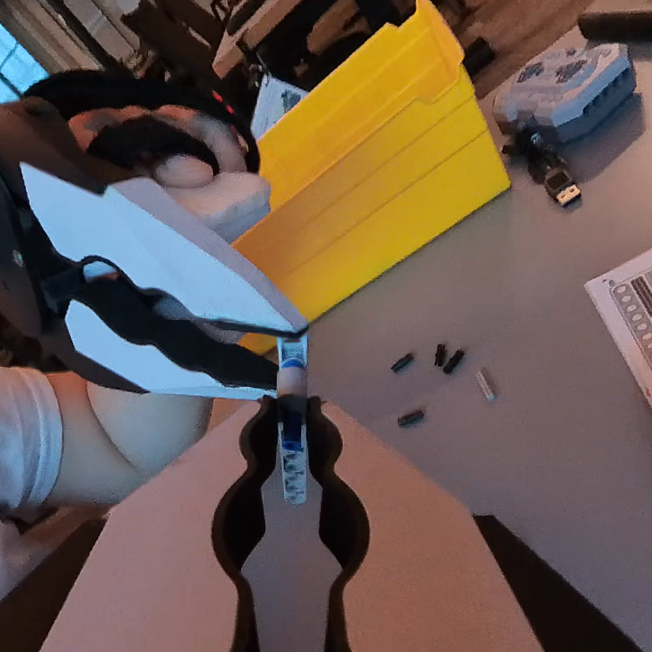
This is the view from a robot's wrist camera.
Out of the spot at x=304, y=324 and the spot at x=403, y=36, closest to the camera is the spot at x=304, y=324.
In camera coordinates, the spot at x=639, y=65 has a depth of 48.9 centimetres.
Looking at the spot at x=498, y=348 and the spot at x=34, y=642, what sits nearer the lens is the spot at x=34, y=642.
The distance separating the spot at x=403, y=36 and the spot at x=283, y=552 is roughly 48.1 centimetres.
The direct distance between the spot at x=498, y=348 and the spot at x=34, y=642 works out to 33.1 centimetres.
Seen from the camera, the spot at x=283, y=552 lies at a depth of 35.4 centimetres.
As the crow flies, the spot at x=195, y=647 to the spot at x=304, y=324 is 9.6 centimetres.
